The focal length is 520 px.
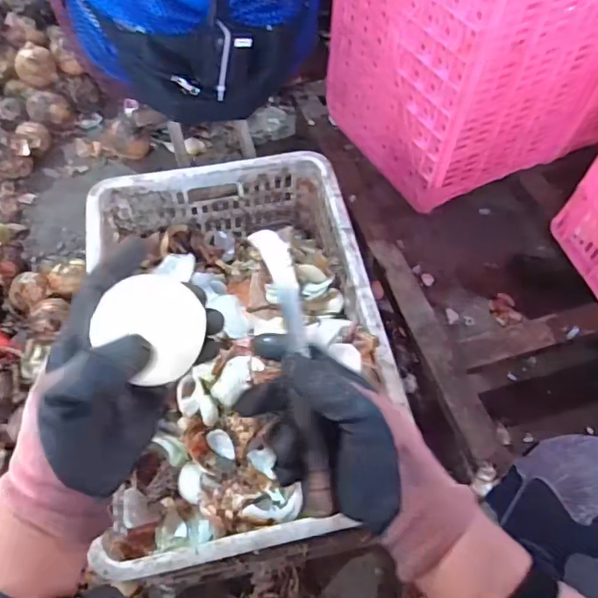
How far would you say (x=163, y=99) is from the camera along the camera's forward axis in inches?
34.17

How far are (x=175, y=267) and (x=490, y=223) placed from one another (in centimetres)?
69.2

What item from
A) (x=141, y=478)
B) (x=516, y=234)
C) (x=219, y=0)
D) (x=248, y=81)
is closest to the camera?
(x=141, y=478)

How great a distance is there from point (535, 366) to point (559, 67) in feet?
1.60

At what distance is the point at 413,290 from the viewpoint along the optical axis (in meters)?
0.84

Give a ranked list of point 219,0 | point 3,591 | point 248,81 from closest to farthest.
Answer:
point 3,591, point 219,0, point 248,81

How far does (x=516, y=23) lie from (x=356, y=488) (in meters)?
0.62

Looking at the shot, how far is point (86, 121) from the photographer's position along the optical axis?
1.16 m

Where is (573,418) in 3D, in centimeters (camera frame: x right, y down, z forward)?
(47.6, 20.7, 91.4)

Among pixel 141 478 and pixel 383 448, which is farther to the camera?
pixel 141 478

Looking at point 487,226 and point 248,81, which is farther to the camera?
point 487,226

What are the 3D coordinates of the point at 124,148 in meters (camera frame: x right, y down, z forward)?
(-0.365, -0.315, 1.091)

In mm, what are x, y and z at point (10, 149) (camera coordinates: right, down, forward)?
(-579, -299, 1038)

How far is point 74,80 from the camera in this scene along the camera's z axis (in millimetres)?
1135

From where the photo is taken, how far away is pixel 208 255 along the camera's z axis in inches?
32.50

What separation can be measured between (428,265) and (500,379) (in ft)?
0.87

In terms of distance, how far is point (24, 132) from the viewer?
1.08 meters

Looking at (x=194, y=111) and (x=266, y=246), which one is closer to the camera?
(x=266, y=246)

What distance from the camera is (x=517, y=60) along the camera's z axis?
0.72 meters

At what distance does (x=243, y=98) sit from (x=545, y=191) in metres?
0.64

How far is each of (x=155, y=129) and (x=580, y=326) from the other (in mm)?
941

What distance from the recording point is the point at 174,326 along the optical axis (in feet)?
1.06

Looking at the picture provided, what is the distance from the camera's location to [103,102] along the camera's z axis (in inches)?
45.75
